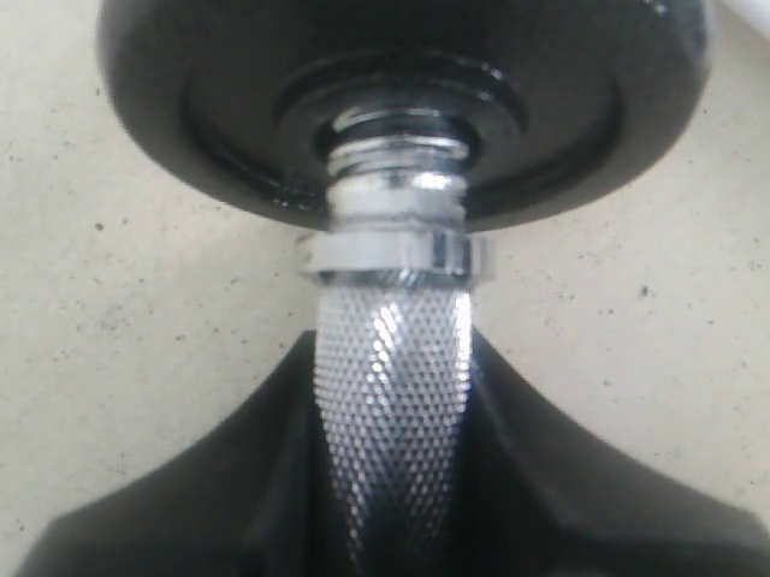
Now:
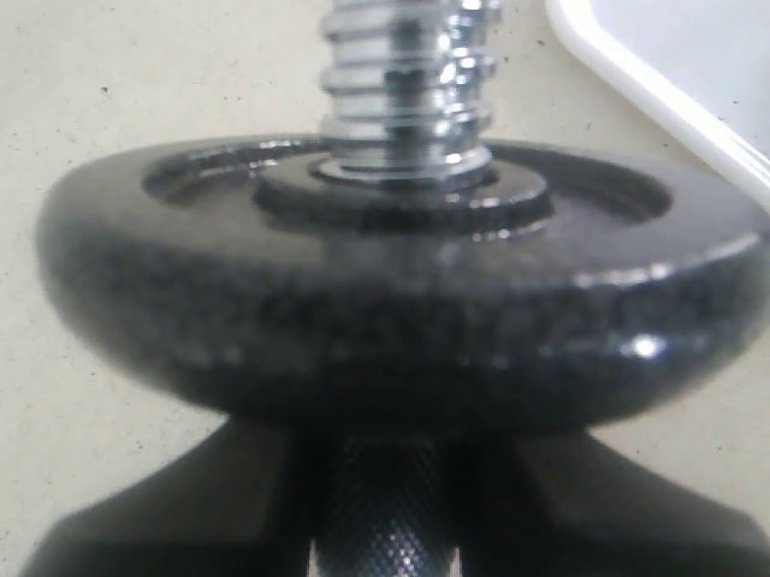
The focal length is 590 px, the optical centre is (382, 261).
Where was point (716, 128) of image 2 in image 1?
out of view
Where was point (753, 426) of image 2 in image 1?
out of view
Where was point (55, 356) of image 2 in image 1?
out of view
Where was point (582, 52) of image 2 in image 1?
out of view
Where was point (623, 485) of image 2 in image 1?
on the gripper
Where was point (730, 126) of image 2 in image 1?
out of view
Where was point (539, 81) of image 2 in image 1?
out of view
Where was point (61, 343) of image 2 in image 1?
out of view
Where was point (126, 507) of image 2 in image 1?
on the gripper
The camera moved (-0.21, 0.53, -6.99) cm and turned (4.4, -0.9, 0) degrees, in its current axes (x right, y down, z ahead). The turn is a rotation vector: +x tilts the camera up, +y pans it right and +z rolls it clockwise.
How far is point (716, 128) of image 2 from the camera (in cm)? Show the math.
Match in image 1: out of view, so can't triangulate
Depth: about 21.9 cm
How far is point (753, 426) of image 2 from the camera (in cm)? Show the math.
Match in image 1: out of view, so can't triangulate
Depth: about 19.5 cm
